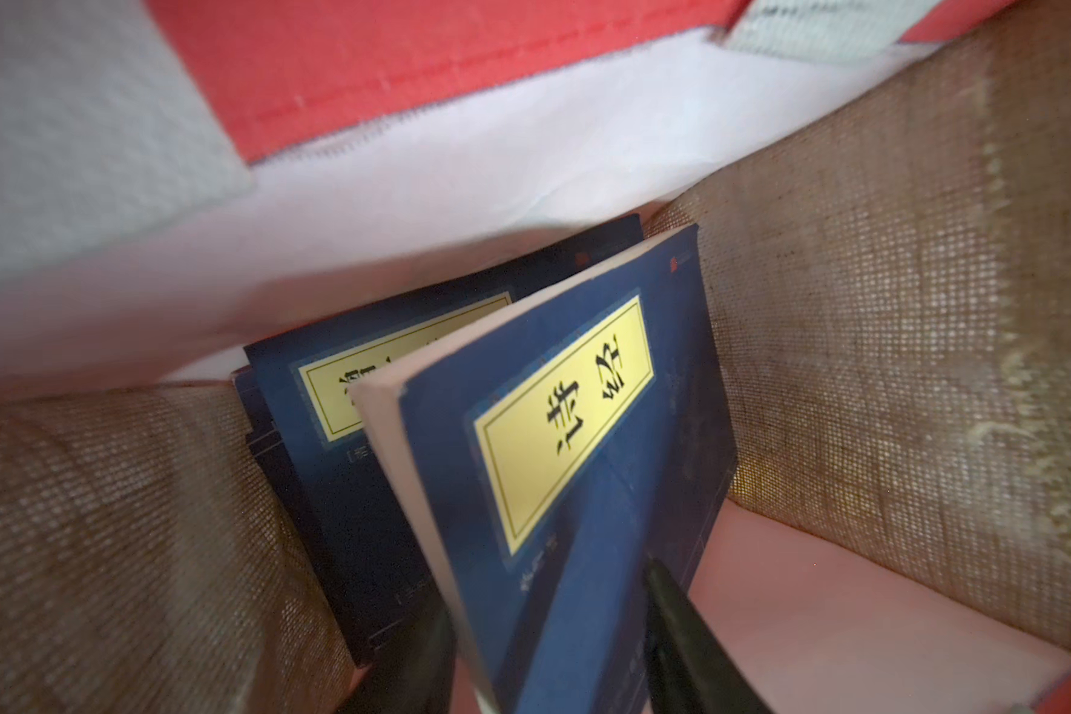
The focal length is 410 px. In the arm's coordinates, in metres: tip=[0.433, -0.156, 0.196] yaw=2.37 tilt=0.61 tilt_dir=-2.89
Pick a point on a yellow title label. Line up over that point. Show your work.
Yellow title label: at (540, 432)
Spot straight below the gripper: (548, 587)
Offset right in the picture: about -0.002 m
Offset up in the picture: about 0.033 m
Picture right, in the arm's axes = (cos(yaw), sin(yaw)) = (cos(2.37), sin(2.37)) = (-0.717, 0.697)
Picture up, in the arm's axes = (-sin(yaw), cos(yaw)) = (-0.697, -0.717)
Move = offset right * picture right + offset up * picture up = -0.002 * (-0.717, 0.697) + 0.033 * (-0.697, -0.717) = (-0.022, -0.025) m
New position = tip + move = (0.433, -0.156) + (-0.022, -0.025) = (0.411, -0.181) m
Length of the move = sqrt((-0.022)^2 + (-0.025)^2) = 0.033 m
Already lined up (within 0.02 m)? 0.033 >= 0.02, so no
